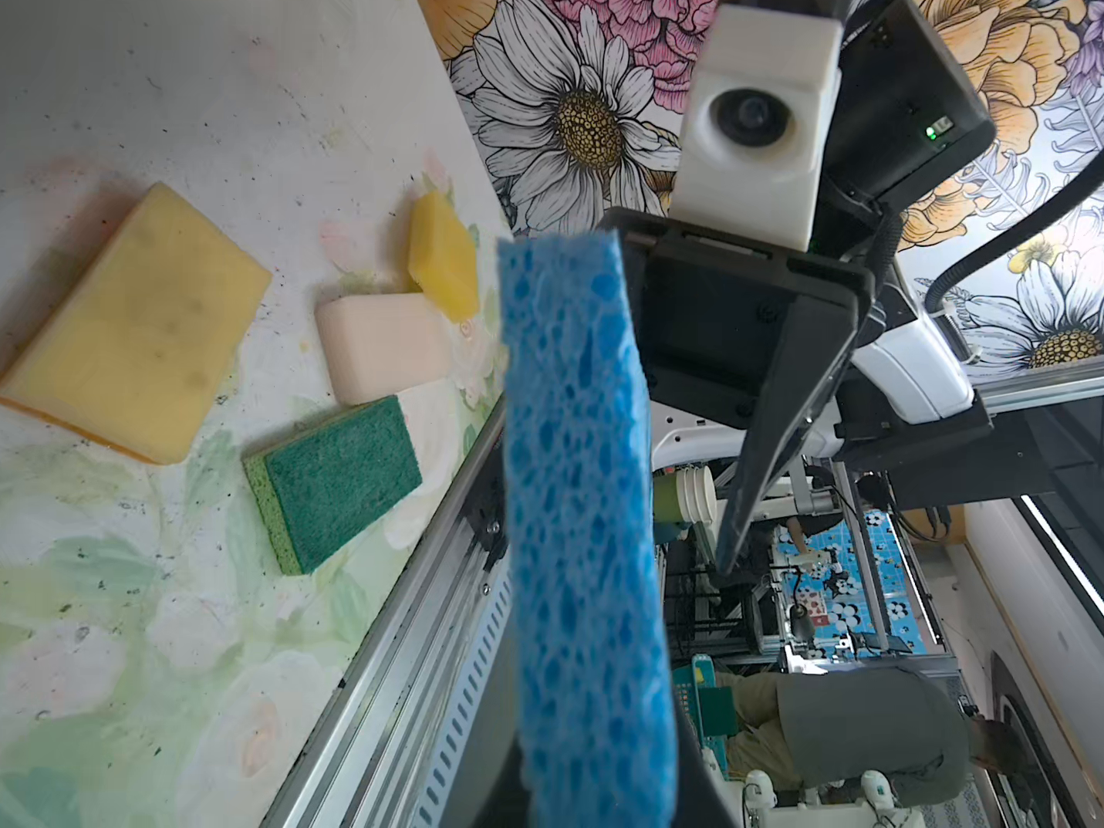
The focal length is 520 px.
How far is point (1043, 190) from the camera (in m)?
0.654
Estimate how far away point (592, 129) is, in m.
0.708
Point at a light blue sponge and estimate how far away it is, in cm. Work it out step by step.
Location: (589, 626)
Opposite edges: (510, 540), (651, 528)
Span in pixels = sqrt((651 - 510)^2 + (540 - 528)^2) = 142 px
Physical span: about 1.6 cm
Distance from the camera = focal length * physical span / span in pixels = 520 * 1.6 / 142 = 5.9 cm
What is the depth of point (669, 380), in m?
0.210
